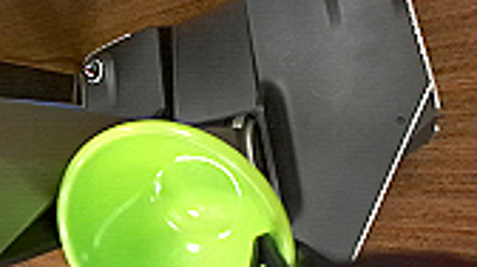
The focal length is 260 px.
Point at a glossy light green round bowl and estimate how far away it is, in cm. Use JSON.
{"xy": [168, 203], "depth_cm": 16.7}
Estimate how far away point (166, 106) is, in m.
0.50
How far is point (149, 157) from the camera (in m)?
0.15
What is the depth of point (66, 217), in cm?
13.5
